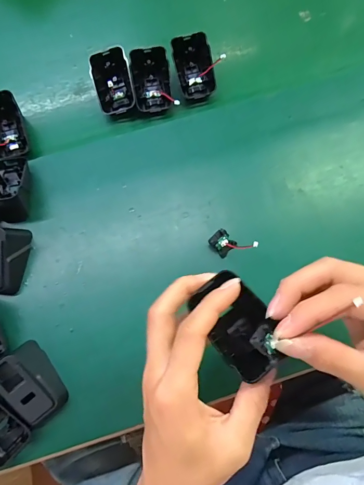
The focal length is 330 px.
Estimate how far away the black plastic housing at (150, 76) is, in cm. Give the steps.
Opposite edges: (147, 48), (155, 114)
True size ≈ 7.7 cm
Size in the image = sqrt((155 - 147)^2 + (114 - 48)^2) = 66 px
Depth = focal length * true size / size in the image = 330 * 7.7 / 66 = 38.5 cm
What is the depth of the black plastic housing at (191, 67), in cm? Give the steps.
Opposite edges: (187, 35), (203, 101)
True size ≈ 8.0 cm
Size in the image = sqrt((203 - 187)^2 + (101 - 35)^2) = 68 px
Depth = focal length * true size / size in the image = 330 * 8.0 / 68 = 38.8 cm
